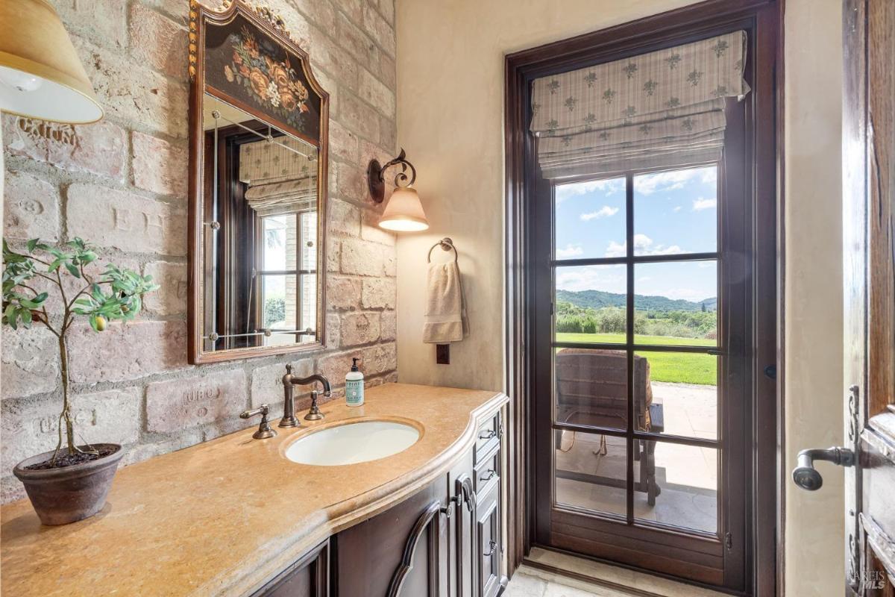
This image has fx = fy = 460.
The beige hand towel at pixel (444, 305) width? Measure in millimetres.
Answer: 156 millimetres
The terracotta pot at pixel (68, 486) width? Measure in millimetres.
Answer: 162 millimetres
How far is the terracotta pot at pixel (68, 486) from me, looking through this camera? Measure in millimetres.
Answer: 847 millimetres
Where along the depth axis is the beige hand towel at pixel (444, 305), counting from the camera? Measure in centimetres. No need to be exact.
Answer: 184 centimetres
